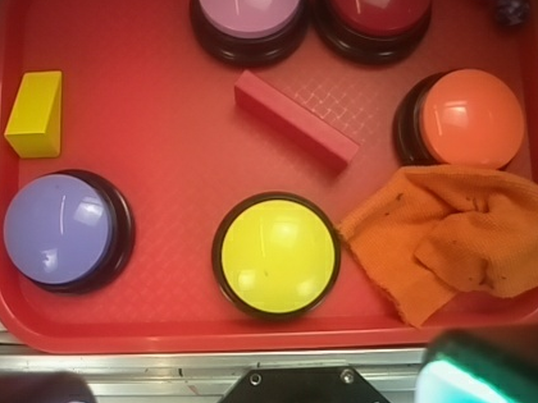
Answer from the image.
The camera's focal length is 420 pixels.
Q: Could you check if the red block at pixel (296, 120) is to the left or right of the red tray at pixel (144, 74) in this image?
A: Right
Q: Can you confirm whether the red block at pixel (296, 120) is narrower than 10 mm?
A: No
